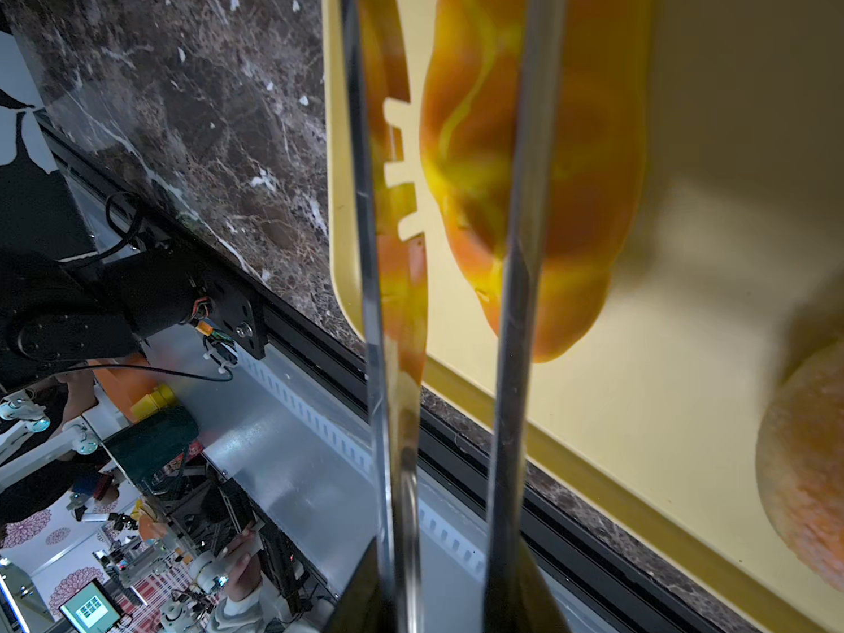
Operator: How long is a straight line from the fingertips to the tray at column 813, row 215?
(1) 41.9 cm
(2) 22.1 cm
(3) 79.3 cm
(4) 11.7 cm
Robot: 4
